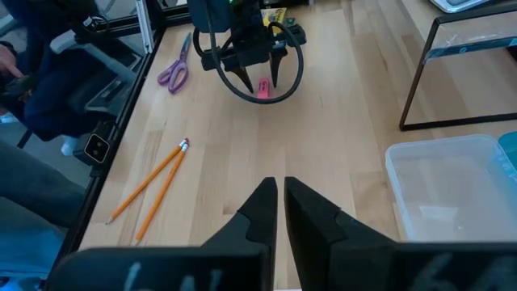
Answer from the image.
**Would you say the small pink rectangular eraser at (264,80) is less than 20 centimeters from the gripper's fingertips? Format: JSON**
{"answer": false}

